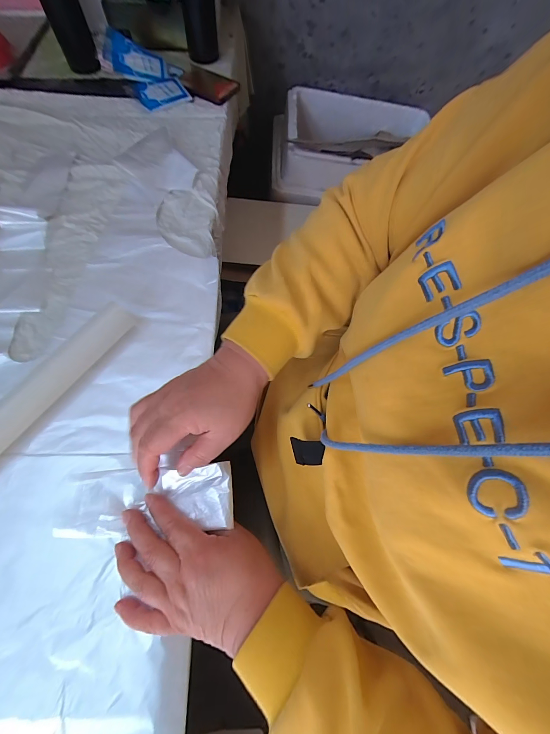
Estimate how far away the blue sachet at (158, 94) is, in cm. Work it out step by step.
Edges: (136, 98), (183, 86)
Physical size ≈ 9.0 cm
Size in pixels = √((183 - 136)² + (98 - 86)²) = 49 px
Focal length ≈ 300 px
Distance from the camera = focal length · physical size / size in pixels = 300 · 9.0 / 49 = 55.1 cm
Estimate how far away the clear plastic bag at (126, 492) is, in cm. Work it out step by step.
Edges: (55, 517), (233, 505)
Physical size ≈ 18.2 cm
Size in pixels = √((233 - 55)² + (517 - 505)²) = 178 px
Distance from the camera = focal length · physical size / size in pixels = 300 · 18.2 / 178 = 30.7 cm
